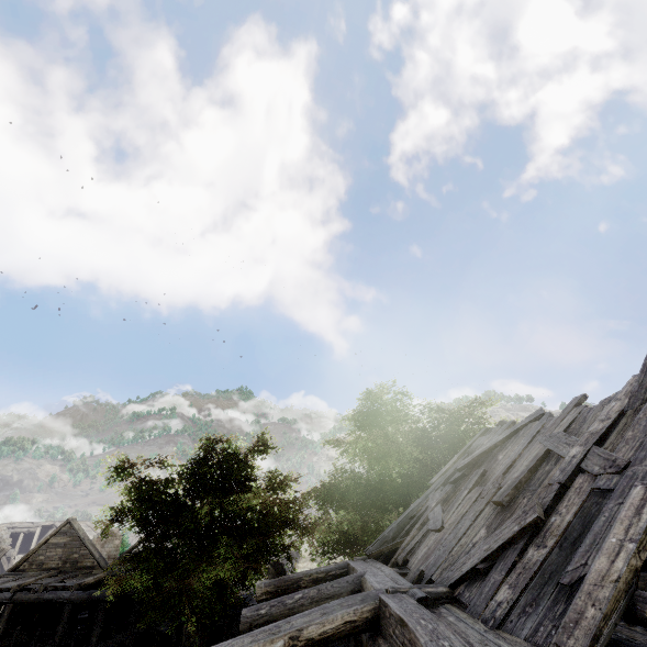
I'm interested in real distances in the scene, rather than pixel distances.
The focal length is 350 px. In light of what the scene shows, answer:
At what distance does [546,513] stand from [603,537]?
106cm

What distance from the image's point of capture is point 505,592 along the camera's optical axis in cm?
414

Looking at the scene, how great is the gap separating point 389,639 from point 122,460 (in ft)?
45.5

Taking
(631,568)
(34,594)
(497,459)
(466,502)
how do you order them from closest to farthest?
(631,568)
(466,502)
(497,459)
(34,594)

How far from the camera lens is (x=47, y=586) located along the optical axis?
21.3m

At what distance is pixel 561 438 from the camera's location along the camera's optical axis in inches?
233

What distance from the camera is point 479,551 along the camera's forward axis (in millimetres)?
5097

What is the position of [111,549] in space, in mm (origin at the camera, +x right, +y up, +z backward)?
(-20333, -21776, -34412)

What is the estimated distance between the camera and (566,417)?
22.0 ft

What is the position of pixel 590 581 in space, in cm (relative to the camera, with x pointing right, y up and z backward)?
(245, -238, -325)

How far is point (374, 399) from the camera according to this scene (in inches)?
653

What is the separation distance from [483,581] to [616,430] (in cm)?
283

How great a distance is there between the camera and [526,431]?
7836 millimetres

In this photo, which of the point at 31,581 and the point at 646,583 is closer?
the point at 646,583

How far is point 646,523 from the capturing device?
321cm

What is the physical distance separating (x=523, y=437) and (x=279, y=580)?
668cm

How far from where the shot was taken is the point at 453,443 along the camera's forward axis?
612 inches

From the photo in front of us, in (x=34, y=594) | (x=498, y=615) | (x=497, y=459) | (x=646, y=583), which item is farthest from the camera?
(x=34, y=594)

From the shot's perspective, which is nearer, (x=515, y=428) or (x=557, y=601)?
(x=557, y=601)

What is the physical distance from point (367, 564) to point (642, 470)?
249 inches

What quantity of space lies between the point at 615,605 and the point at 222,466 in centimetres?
1648

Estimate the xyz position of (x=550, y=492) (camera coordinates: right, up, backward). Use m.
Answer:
(3.12, -2.33, -4.84)

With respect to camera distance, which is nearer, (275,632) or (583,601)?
(583,601)
